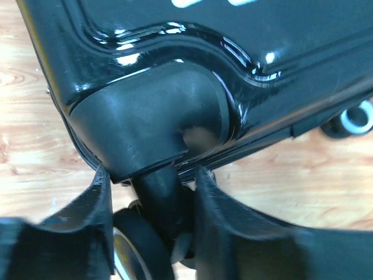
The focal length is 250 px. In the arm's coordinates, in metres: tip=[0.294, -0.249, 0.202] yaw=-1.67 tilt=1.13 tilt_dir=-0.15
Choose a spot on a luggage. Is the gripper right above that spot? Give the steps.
Luggage: at (155, 70)
Going straight down, the gripper lands at: (159, 172)
Offset right in the picture ~ -0.007 m
Offset up in the picture ~ 0.044 m
Picture right, in the arm's axes = (cos(yaw), sin(yaw)) = (cos(-1.67), sin(-1.67)) = (-0.099, -0.995)
Picture up, in the arm's axes = (-sin(yaw), cos(yaw)) = (0.995, -0.099)
Move = offset right * picture right + offset up * picture up = -0.007 * (-0.099, -0.995) + 0.044 * (0.995, -0.099) = (0.044, 0.003) m
Target = tip + move = (0.294, -0.249) + (0.044, 0.003) = (0.338, -0.246) m
Distance to move = sqrt(0.044**2 + 0.003**2) = 0.044 m
Lined up (within 0.02 m)? 0.044 >= 0.02, so no
